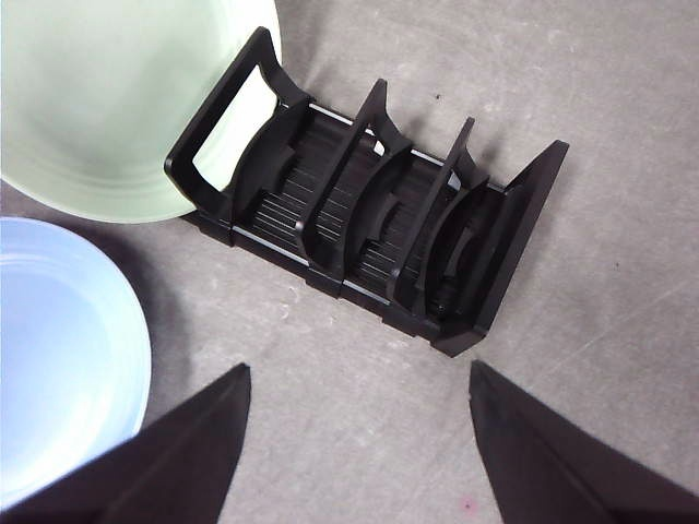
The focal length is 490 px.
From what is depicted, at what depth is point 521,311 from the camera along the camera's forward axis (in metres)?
0.316

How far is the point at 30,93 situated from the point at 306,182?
6.30 inches

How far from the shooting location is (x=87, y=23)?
0.885ft

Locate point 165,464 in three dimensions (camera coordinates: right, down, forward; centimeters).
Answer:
(-3.1, 3.3, 8.0)

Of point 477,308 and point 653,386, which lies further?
point 653,386

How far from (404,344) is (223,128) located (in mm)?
183

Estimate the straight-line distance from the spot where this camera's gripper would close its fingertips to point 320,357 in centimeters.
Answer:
18.5

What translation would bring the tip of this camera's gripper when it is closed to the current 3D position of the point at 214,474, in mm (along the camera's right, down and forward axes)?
(-30, 13, -24)

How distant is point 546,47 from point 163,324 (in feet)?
1.125

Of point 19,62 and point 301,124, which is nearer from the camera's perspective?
point 19,62

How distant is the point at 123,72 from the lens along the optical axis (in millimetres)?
289

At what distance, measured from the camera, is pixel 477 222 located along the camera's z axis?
0.321 metres

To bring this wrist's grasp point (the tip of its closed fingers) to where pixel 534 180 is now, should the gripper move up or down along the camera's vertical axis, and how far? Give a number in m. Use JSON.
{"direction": "up", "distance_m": 0.073}

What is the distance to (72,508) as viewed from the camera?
0.068 meters

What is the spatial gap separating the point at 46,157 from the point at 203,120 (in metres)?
0.080

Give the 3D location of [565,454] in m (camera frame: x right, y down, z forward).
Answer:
(0.033, 0.031, 0.079)

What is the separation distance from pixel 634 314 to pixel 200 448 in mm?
304

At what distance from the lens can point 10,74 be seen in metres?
0.242

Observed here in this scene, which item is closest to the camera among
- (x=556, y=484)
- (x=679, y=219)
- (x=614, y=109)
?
(x=556, y=484)

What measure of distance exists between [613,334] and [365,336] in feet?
0.513

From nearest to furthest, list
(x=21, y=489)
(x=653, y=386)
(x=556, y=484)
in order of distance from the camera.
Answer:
(x=556, y=484), (x=21, y=489), (x=653, y=386)

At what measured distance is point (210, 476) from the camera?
97 mm

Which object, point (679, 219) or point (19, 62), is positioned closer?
point (19, 62)

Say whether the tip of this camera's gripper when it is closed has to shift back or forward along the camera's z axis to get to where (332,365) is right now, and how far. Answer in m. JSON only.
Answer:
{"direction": "forward", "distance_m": 0.180}

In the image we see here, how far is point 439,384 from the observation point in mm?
301

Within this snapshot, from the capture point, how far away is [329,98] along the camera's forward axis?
0.362 meters

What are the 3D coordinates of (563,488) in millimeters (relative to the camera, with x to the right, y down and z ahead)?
(31, 35, 76)
